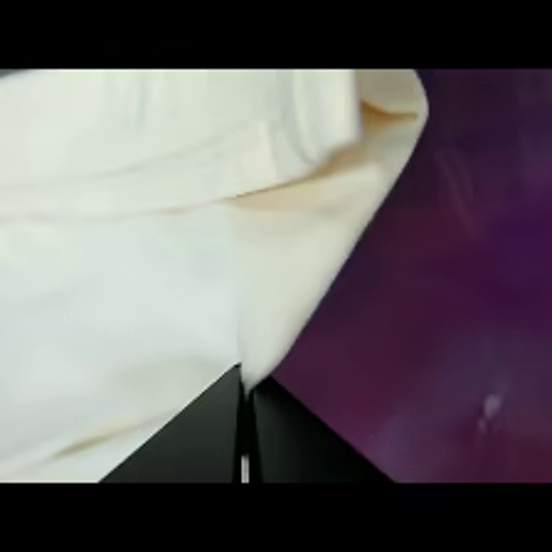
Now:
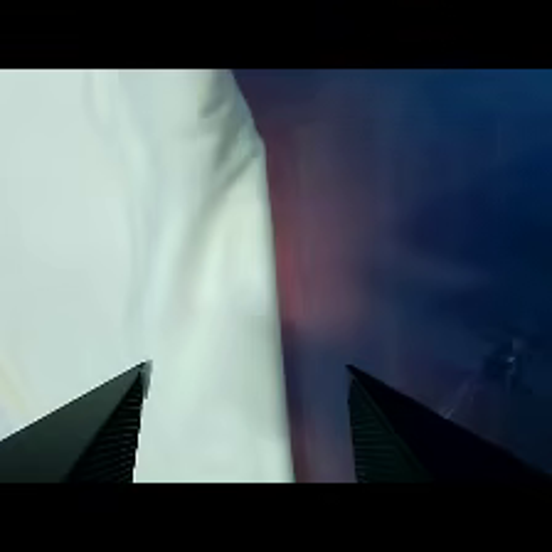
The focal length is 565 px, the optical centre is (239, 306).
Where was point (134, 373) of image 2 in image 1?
on the gripper
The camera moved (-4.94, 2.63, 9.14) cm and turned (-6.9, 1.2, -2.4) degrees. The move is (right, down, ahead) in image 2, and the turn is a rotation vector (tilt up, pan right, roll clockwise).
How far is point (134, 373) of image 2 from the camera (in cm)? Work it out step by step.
Same point in image 1: it moves with the camera, so can't triangulate
Estimated depth ~ 15.6 cm
